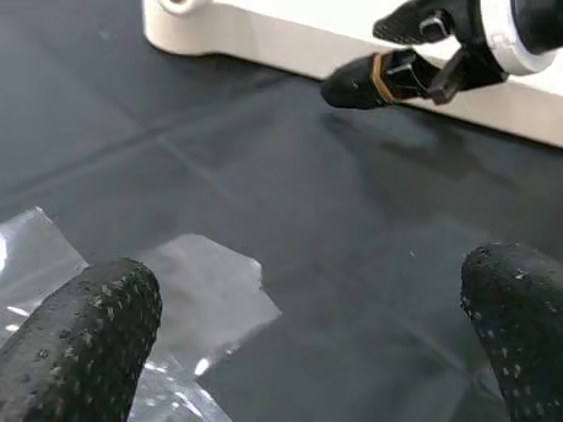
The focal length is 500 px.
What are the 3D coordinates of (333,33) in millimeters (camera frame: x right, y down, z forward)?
(30, -104, 297)

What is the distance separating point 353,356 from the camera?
0.170m

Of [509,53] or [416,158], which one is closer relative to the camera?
[509,53]

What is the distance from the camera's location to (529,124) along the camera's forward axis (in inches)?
11.93

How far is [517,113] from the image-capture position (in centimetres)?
30.0

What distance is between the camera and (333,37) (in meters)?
0.298

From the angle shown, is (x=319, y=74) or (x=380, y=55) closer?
(x=380, y=55)

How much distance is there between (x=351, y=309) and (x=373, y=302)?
11mm

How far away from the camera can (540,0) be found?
8.35 inches

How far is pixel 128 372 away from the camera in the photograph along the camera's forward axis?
80 mm

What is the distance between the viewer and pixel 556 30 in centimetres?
21.5

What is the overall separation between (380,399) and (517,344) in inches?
3.46

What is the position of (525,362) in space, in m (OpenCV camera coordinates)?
(0.039, 0.024, 0.079)

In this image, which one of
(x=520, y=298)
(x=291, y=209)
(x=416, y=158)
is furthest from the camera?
(x=416, y=158)

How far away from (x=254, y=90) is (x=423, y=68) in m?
0.095

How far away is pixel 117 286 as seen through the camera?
81 mm

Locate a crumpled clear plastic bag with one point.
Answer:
(15,274)
